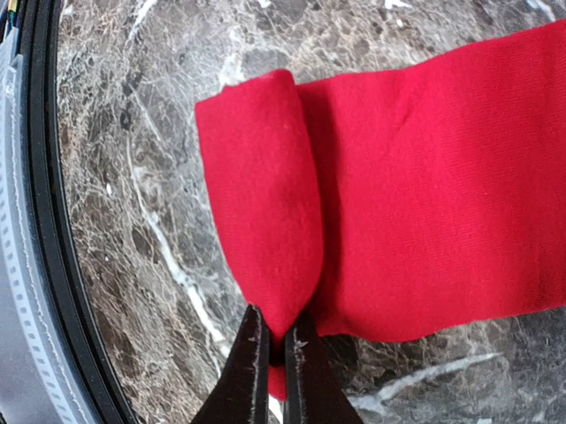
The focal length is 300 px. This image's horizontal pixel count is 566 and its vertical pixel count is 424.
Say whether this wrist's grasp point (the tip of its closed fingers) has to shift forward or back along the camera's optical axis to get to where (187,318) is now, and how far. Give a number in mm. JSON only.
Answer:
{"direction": "forward", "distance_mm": 35}

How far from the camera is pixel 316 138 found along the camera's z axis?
83mm

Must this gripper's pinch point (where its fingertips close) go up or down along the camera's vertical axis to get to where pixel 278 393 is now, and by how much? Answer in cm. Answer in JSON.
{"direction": "down", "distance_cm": 2.2}

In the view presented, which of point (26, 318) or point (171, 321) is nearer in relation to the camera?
point (171, 321)

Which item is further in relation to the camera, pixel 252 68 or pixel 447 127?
pixel 252 68

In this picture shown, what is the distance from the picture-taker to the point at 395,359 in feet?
0.283

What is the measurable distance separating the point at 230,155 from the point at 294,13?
0.062m

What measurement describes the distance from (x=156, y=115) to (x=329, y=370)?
0.366 ft

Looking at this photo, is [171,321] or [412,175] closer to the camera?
[412,175]

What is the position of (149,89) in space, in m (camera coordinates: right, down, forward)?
(-0.054, -0.053, 0.116)

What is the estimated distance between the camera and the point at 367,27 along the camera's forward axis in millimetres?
83

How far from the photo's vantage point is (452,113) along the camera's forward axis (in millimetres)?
68

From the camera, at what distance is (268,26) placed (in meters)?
0.095

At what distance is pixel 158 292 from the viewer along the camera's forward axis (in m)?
0.120

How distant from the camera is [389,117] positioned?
7.6 cm

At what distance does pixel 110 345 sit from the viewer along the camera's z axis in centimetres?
13.8

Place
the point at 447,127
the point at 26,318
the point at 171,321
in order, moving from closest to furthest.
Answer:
the point at 447,127
the point at 171,321
the point at 26,318

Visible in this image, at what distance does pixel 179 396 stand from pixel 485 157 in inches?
6.08

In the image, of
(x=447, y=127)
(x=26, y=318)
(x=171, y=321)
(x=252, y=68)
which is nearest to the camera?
(x=447, y=127)

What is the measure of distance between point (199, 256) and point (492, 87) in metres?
0.112

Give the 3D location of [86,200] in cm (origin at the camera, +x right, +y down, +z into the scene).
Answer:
(-9.6, -0.6, 13.5)

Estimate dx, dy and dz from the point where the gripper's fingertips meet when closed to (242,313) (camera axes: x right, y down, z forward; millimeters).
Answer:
(-12, 6, 25)

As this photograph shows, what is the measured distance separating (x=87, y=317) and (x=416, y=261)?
6.53 inches

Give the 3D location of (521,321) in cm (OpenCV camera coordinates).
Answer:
(7.9, 3.5, 7.0)

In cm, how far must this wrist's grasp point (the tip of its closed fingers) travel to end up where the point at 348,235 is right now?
3.0

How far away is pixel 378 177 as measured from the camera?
0.078m
